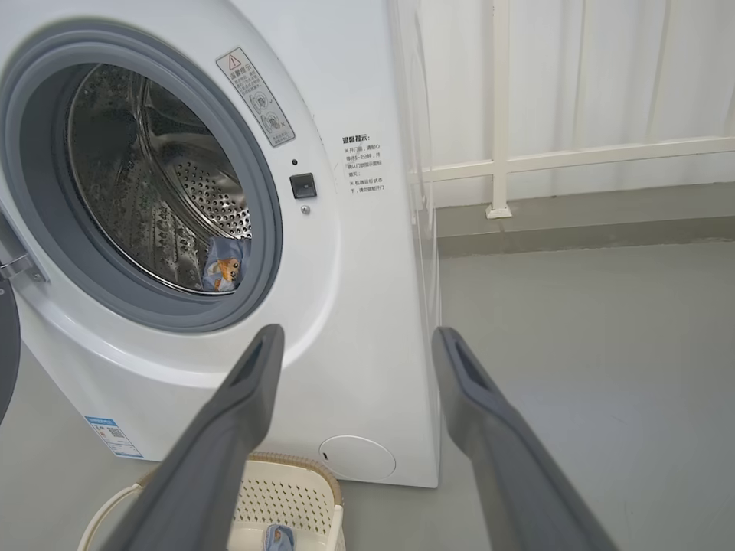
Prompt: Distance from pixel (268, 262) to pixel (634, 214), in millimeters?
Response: 1018 millimeters

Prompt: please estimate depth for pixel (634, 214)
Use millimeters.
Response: 996 millimeters

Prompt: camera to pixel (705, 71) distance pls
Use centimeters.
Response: 90.4 centimeters

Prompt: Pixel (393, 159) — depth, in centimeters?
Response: 29.6 centimeters

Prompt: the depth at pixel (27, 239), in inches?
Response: 17.0 inches

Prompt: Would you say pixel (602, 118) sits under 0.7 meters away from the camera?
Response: nope

